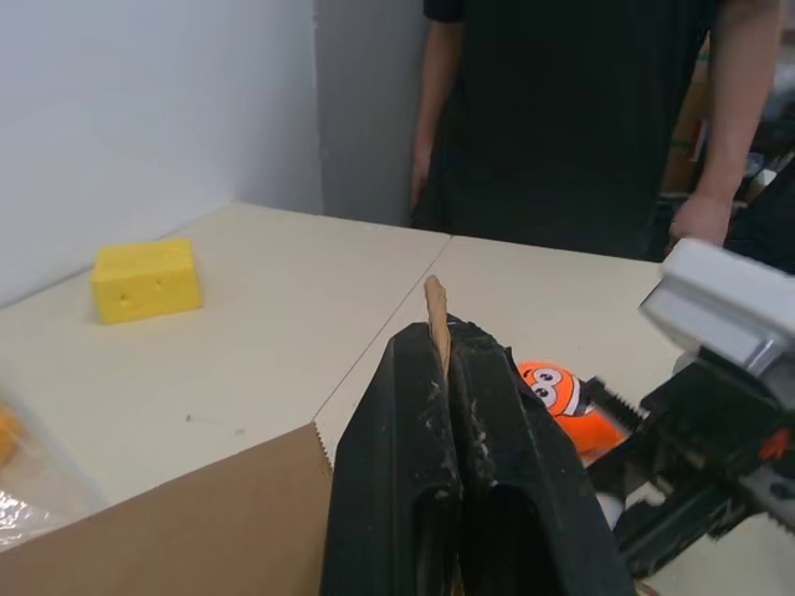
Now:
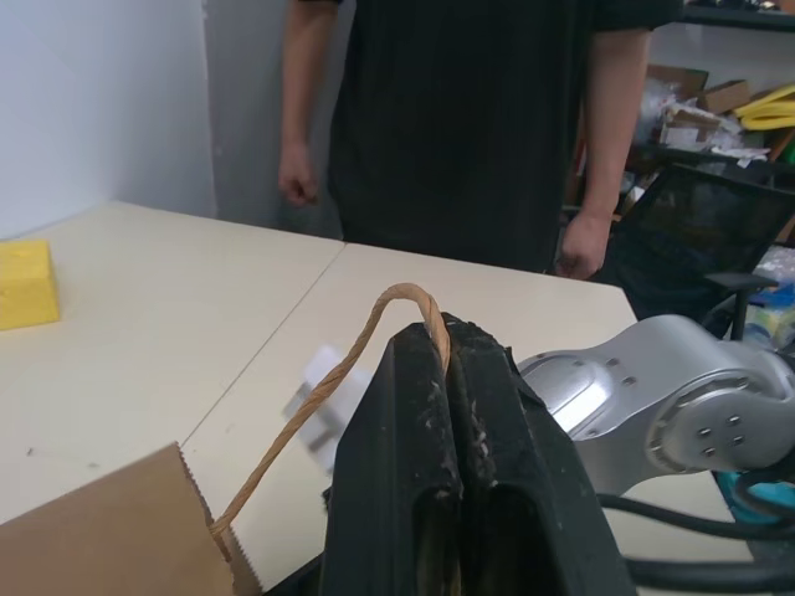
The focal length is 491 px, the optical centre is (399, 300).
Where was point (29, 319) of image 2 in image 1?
[178, 306]
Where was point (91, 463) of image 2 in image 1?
[237, 431]
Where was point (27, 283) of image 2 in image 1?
[178, 275]
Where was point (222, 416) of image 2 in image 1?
[347, 395]
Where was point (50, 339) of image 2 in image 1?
[196, 324]
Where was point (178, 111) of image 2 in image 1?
[292, 117]
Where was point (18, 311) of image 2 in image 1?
[170, 299]
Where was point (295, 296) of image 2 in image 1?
[406, 286]
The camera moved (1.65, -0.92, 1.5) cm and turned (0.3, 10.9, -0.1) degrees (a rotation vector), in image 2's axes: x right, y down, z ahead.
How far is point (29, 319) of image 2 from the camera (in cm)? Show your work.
Match in image 1: (178, 306)
Lens distortion: too large to triangulate
Depth by eye ≈ 44.8 cm
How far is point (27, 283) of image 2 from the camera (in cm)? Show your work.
Match in image 1: (178, 275)
Lens distortion: too large to triangulate
Depth by eye ≈ 43.7 cm
